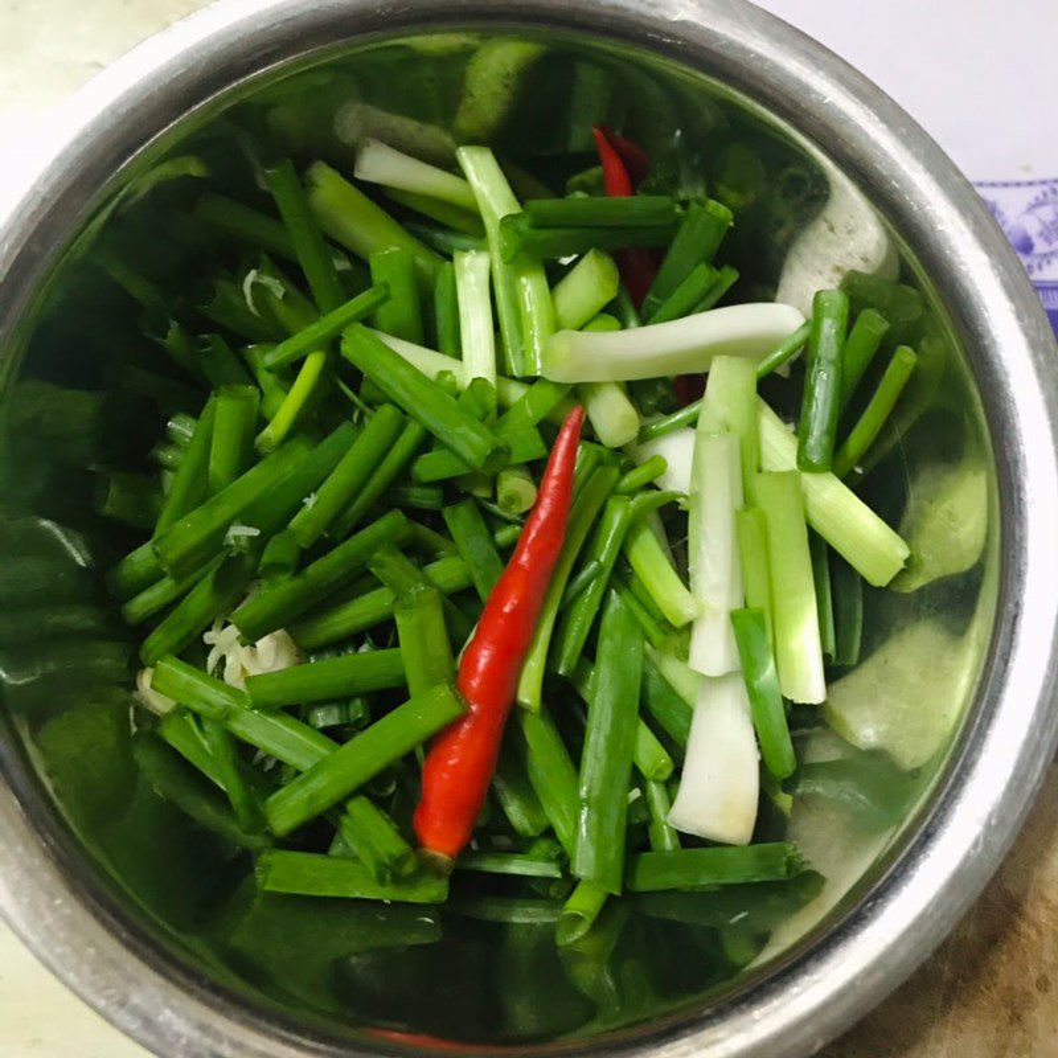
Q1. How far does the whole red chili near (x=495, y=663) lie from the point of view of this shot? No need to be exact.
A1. Estimated at 27 cm.

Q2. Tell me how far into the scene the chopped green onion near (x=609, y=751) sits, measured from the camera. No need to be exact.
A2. Somewhere near 27 cm.

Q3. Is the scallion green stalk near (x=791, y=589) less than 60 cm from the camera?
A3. yes

